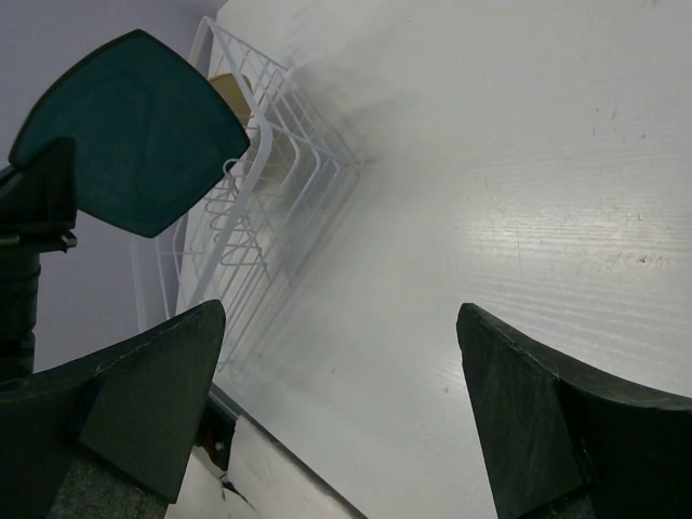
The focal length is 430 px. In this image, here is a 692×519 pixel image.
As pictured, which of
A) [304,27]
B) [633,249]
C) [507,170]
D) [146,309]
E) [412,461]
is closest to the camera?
[633,249]

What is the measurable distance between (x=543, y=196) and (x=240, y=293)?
0.47 metres

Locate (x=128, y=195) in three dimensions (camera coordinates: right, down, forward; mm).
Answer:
(-241, -66, 449)

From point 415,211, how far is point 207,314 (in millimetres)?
260

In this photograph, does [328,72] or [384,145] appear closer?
[384,145]

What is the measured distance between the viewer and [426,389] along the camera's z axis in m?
0.34

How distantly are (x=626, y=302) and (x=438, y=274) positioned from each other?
0.14 m

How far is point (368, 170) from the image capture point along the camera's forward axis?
1.388 ft

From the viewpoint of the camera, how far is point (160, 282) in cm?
88.8

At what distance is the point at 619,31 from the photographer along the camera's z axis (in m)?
0.25

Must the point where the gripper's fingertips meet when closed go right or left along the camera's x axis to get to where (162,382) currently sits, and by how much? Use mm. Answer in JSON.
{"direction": "left", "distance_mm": 42}

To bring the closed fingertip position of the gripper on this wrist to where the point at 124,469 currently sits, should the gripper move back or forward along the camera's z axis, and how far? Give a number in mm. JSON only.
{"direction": "back", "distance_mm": 62}

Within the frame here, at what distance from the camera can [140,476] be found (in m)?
0.09

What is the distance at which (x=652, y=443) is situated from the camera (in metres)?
0.05

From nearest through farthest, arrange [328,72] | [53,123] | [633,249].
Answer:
[633,249] → [53,123] → [328,72]

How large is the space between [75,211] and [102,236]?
48.1 centimetres

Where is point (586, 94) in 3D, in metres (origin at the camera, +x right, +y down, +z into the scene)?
(0.144, -0.101, 0.261)

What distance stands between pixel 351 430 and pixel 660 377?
26.7cm

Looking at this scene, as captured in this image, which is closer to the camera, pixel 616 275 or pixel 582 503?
pixel 582 503

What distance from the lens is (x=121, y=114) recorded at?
1.300ft

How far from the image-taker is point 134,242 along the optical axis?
2.819 feet

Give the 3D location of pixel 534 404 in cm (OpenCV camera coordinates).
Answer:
(3.6, 2.9, 8.3)

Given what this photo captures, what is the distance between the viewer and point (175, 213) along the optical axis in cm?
49.0

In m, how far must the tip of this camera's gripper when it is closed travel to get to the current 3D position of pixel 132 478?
0.08

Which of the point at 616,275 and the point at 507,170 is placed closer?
the point at 616,275

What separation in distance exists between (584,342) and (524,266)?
0.06 meters

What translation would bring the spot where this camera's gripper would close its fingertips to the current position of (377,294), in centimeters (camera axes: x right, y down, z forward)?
(2.7, 1.6, 24.5)
